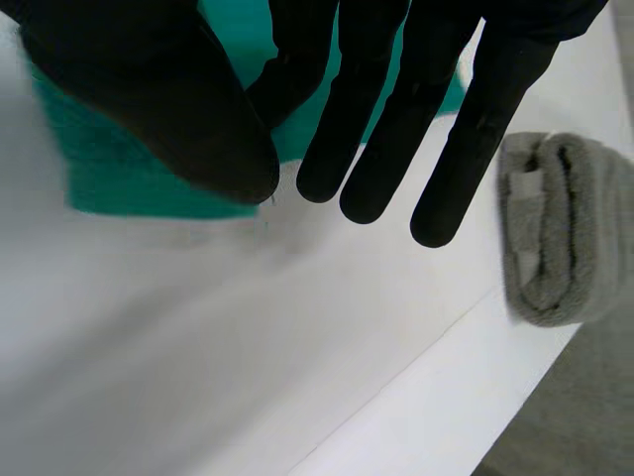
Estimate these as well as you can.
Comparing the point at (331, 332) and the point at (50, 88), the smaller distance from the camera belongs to the point at (50, 88).
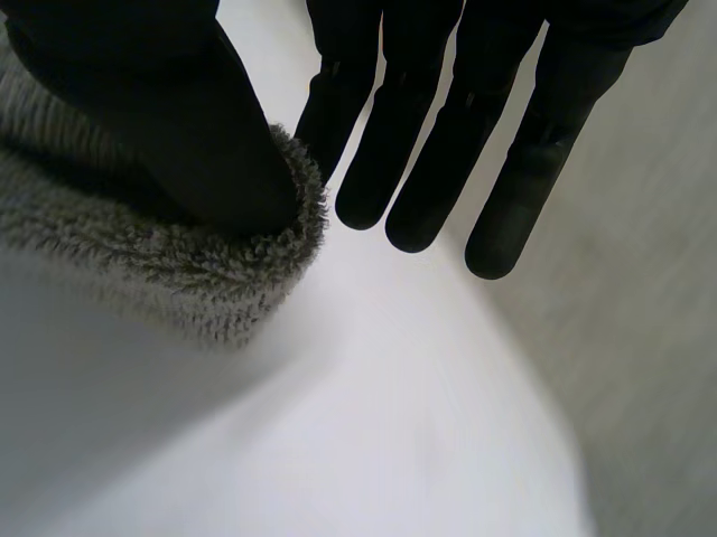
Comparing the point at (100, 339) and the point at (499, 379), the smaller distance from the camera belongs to the point at (100, 339).
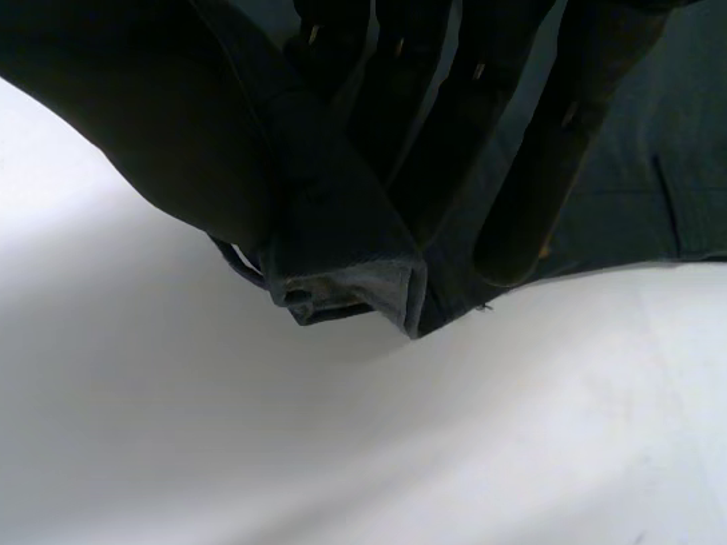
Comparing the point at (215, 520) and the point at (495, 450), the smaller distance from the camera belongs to the point at (215, 520).
